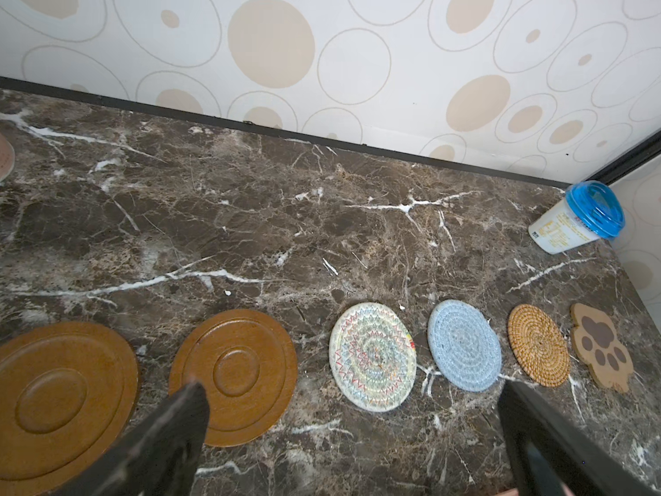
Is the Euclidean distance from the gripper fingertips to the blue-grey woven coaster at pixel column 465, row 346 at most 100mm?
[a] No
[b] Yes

[a] No

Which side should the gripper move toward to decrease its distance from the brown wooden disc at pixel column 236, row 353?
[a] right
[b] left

[b] left

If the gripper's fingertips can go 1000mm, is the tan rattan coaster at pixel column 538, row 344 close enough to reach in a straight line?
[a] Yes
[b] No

[a] Yes

